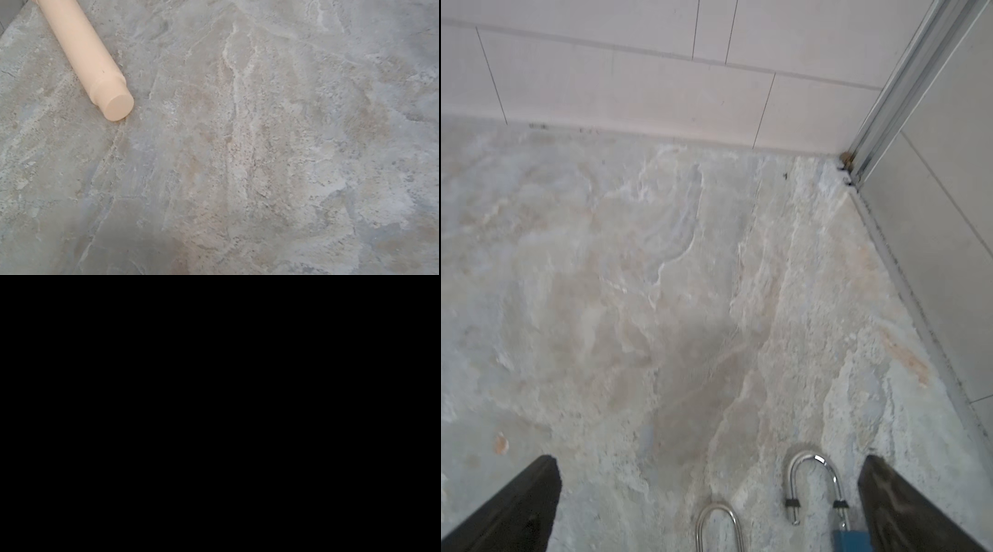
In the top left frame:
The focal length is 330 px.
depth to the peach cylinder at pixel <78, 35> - 26.6 centimetres.
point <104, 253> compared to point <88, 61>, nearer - Point <104, 253>.
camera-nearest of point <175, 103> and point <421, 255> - Point <421, 255>.
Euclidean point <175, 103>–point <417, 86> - 18.4 centimetres.
